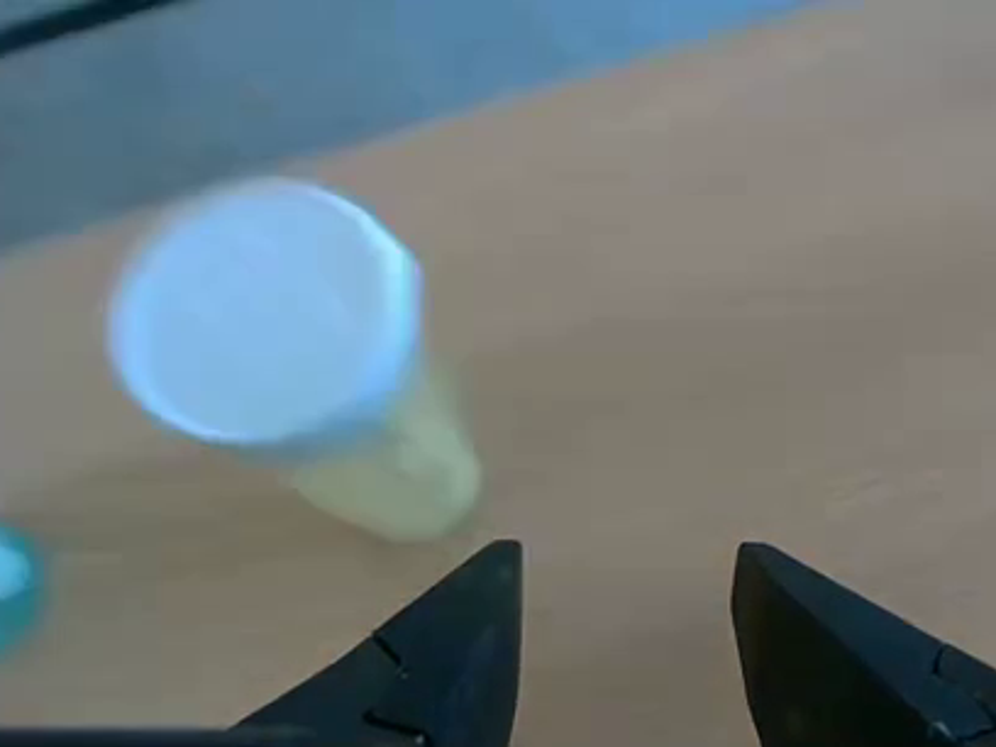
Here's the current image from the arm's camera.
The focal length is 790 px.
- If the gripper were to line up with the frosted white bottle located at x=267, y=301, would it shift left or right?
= left
